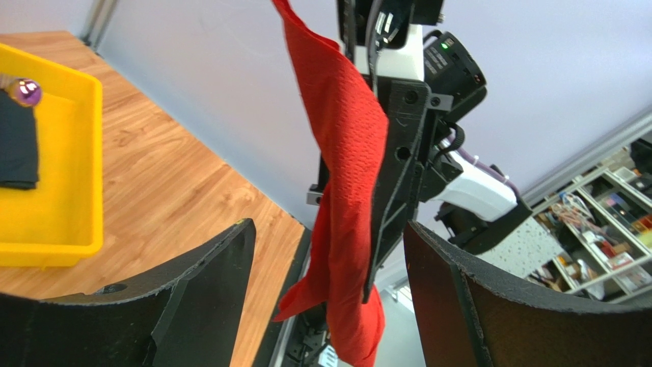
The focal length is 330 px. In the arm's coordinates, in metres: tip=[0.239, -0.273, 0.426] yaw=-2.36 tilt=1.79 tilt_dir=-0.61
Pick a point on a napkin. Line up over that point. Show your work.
Napkin: at (348, 153)
Going straight down, the gripper lands at: (328, 228)
Error right in the picture ≈ -0.016 m (as if seen from straight overhead; perspective puts the point's pixel right of the landing spot)
Error up in the picture ≈ 0.006 m
Picture right, in the arm's axes = (cos(yaw), sin(yaw)) = (cos(-2.36), sin(-2.36)) = (-0.710, -0.704)
Picture up, in the arm's axes = (-sin(yaw), cos(yaw)) = (0.704, -0.710)
Move = error right × picture right + error up × picture up = -0.016 × (-0.710, -0.704) + 0.006 × (0.704, -0.710) = (0.016, 0.007) m
New position = tip + move = (0.239, -0.273) + (0.016, 0.007) = (0.255, -0.266) m
Distance to move = √(0.016² + 0.007²) = 0.017 m
Lined up before moving (within 0.02 m)? 0.017 < 0.02, so yes
